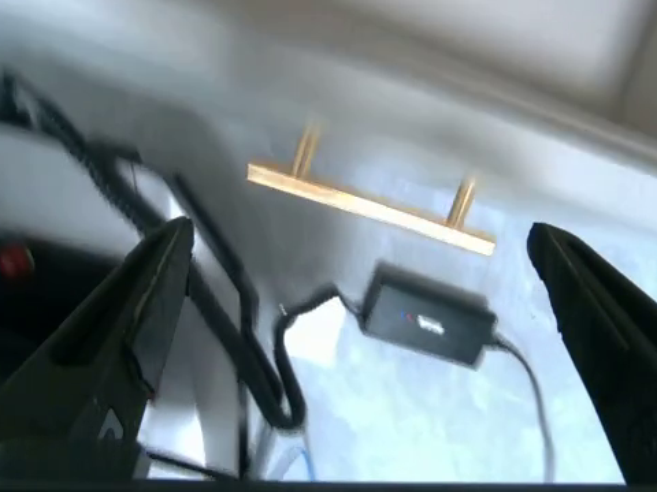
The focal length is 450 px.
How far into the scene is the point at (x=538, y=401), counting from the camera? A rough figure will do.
roughly 0.79 m

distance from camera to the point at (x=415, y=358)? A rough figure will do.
roughly 0.76 m

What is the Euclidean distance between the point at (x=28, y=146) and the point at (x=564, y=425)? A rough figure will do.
roughly 0.91 m

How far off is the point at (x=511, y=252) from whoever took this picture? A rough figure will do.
roughly 0.72 m

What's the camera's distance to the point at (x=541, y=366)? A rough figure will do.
roughly 0.77 m

